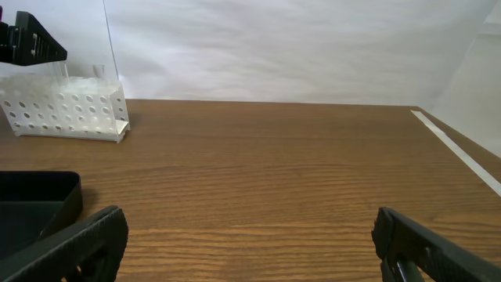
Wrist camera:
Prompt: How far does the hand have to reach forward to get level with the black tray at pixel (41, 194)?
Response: 139 millimetres

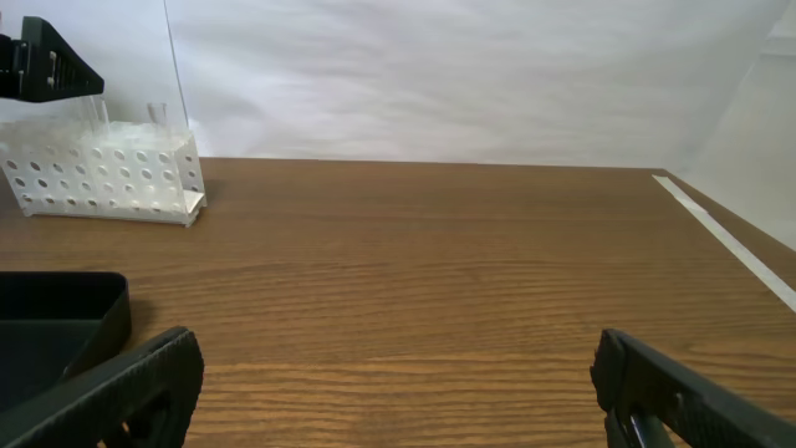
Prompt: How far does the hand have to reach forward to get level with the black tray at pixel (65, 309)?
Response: 139 millimetres

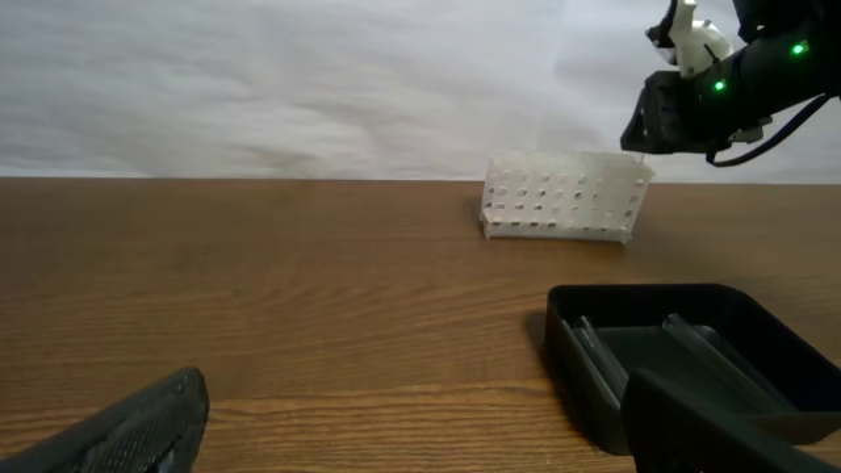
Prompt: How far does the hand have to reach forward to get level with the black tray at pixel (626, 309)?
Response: 239 millimetres

